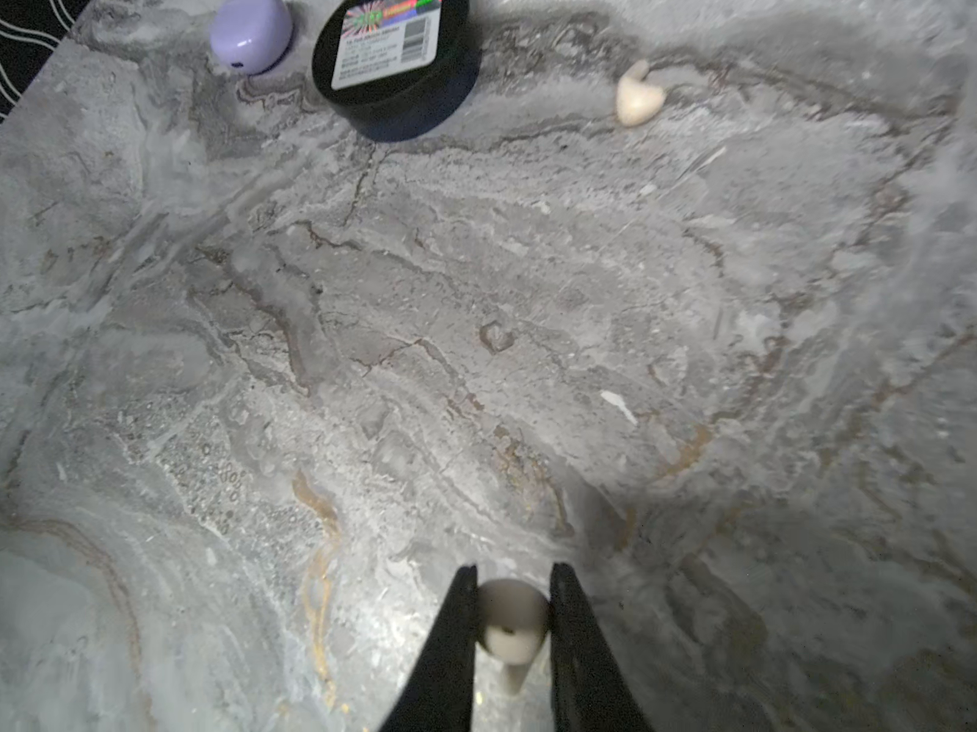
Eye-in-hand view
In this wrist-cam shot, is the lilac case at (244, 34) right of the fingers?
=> no
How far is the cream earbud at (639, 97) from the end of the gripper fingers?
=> roughly 6.6 inches
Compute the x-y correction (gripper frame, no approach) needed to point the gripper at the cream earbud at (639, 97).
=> right 1.8 inches and up 4.0 inches
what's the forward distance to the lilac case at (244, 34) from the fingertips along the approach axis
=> roughly 8.7 inches
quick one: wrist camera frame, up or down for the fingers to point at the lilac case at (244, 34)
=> up
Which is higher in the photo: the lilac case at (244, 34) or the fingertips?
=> the lilac case at (244, 34)
